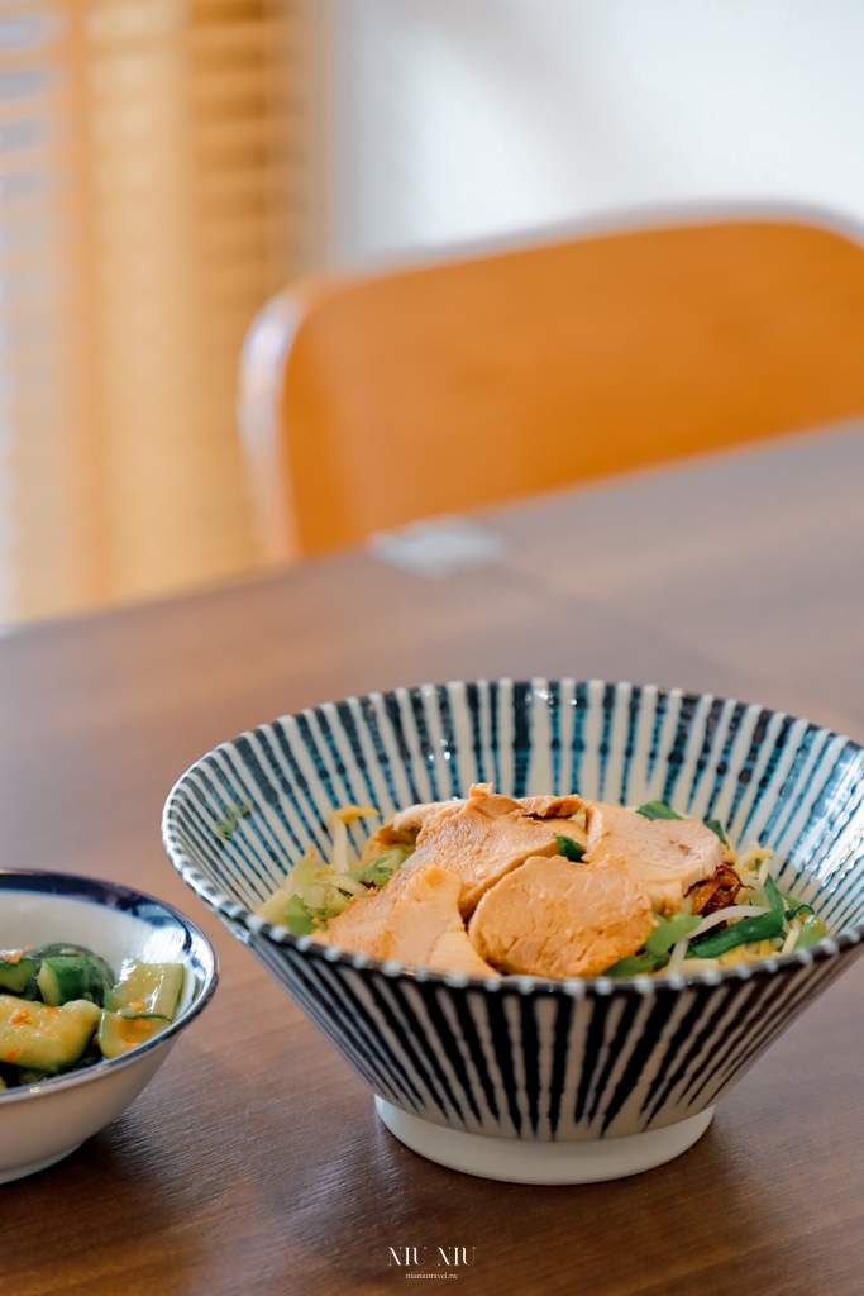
What would the sliced pork at 561,918 measure tip to tip? Use centimeters. Leave out the unit.
4.9

How far would I have to move to get from the bowl foot base at 542,1153 to the sliced pork at 561,918 in a straight line? Use centimeters. Leave out the unit.
6.9

Along its longest axis, how long is the bowl foot base at 542,1153? Use centimeters. Leave out the unit.
8.2

What depth would a depth sensor at the camera report for the bowl foot base at 542,1153? Use centimeters. Leave out the unit.
65.7

